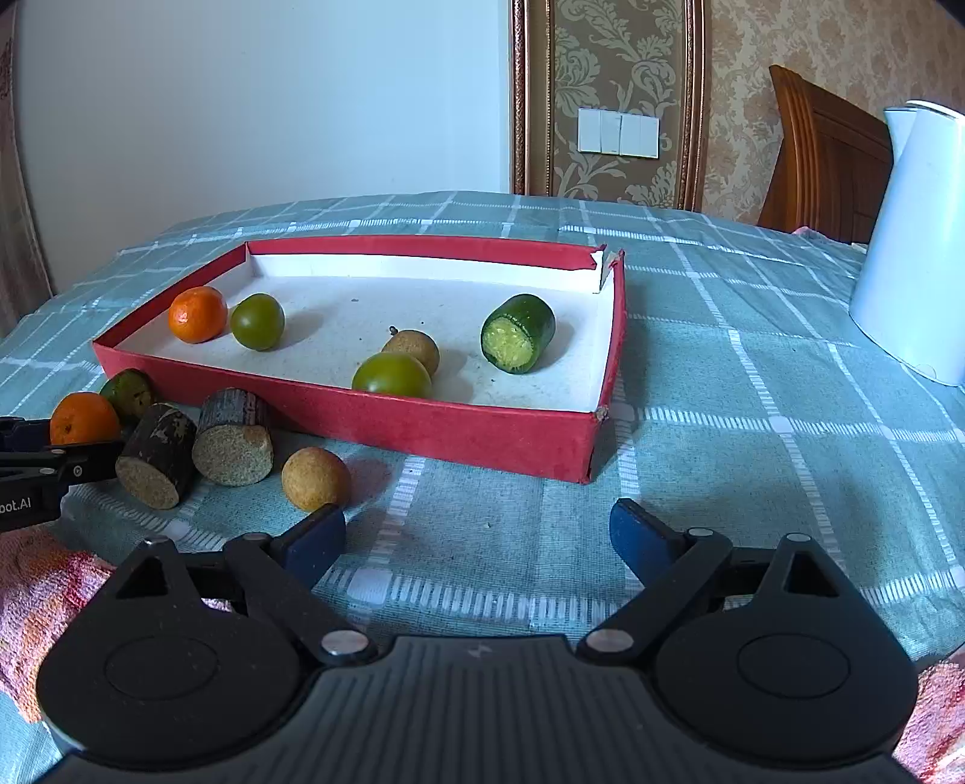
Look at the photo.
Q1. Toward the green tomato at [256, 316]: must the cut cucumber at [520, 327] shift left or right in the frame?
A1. Left.

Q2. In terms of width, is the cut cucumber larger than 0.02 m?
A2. Yes.

